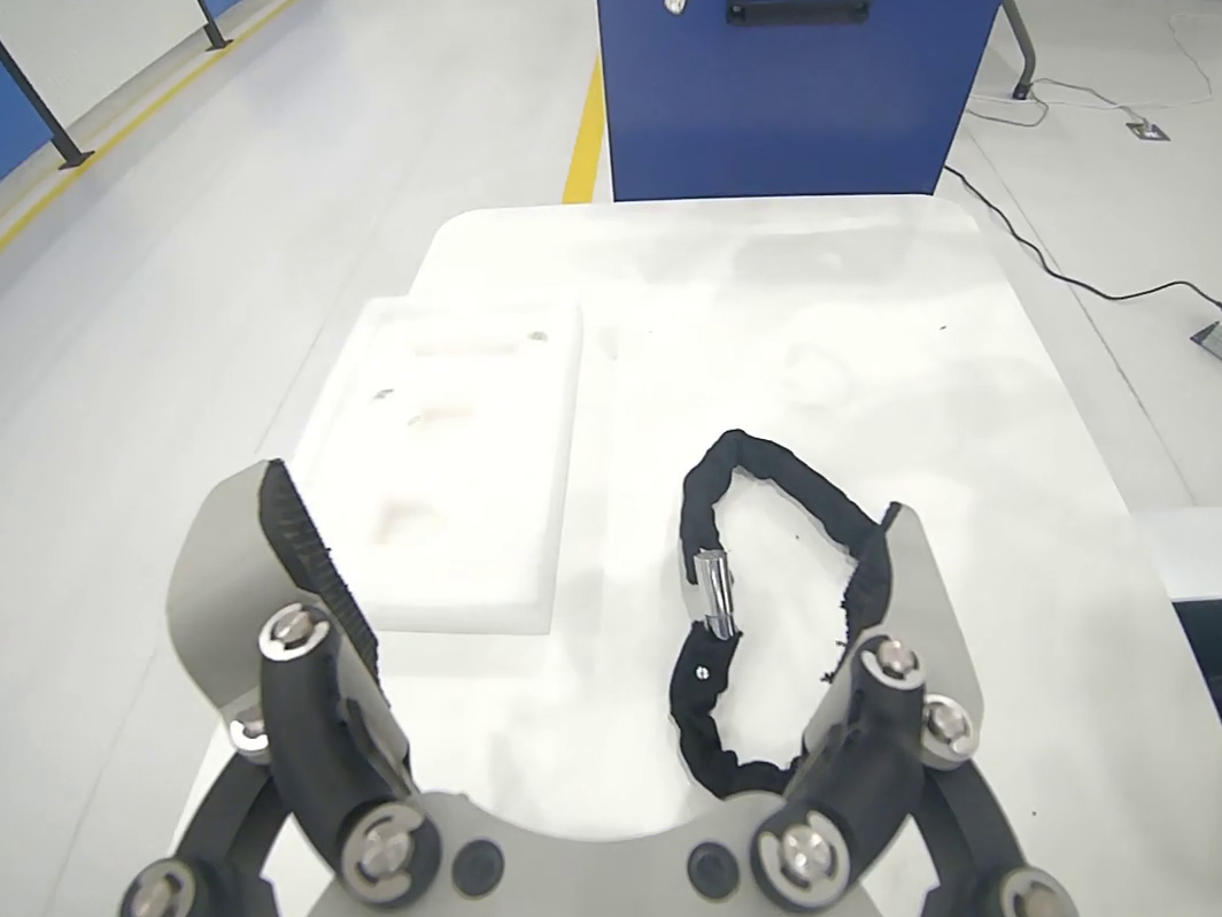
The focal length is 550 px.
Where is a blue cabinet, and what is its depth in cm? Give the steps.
Pixel: (795, 60)
Endpoints: (600, 36), (992, 26)
Apparent size = sqrt((992 - 600)^2 + (36 - 26)^2) = 392 px
Physical size ≈ 40.1 cm
Depth = focal length * physical size / apparent size = 550 * 40.1 / 392 = 56.3 cm
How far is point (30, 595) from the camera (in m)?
1.107
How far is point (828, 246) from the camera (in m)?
0.561
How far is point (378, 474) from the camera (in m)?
0.396
